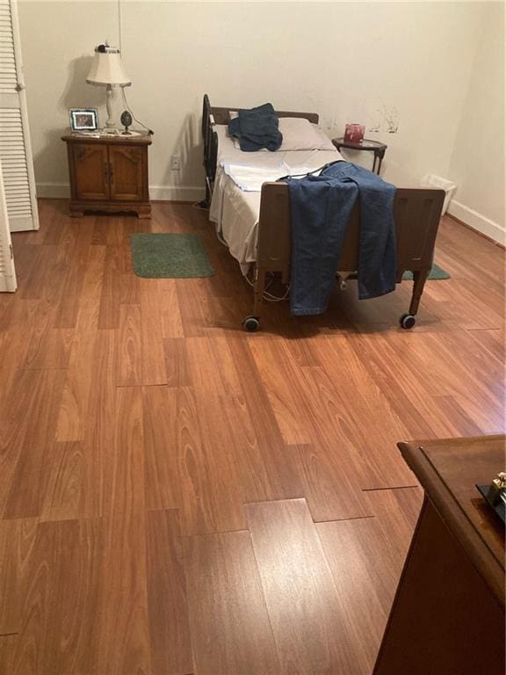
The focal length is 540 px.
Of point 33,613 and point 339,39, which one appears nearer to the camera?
point 33,613

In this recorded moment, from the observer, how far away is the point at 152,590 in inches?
56.6

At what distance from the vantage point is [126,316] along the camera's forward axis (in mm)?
2732

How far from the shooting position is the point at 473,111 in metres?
4.59

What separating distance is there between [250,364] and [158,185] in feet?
8.22

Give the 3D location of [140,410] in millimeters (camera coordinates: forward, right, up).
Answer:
(2098, -431, -279)

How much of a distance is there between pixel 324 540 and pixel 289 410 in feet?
2.10

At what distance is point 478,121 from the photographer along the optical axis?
4547 millimetres

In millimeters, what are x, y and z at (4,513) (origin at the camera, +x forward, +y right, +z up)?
(1608, -733, -520)

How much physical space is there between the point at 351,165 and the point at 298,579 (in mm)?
2096

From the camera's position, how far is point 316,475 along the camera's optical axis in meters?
1.87

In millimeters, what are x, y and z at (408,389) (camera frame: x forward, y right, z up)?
(2391, 684, -229)

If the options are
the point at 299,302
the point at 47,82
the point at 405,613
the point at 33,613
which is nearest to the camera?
the point at 405,613

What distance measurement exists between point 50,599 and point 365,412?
1.33 metres

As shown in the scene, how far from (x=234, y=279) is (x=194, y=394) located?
3.89ft

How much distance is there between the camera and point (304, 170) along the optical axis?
3.47m

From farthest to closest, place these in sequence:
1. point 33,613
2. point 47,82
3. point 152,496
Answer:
point 47,82
point 152,496
point 33,613

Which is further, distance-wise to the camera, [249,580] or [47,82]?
[47,82]

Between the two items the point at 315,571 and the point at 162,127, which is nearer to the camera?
the point at 315,571

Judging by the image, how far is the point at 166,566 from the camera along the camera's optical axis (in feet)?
4.94

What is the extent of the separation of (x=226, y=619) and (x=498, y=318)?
2419 millimetres

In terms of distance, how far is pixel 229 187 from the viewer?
313 centimetres

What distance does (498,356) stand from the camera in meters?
2.73
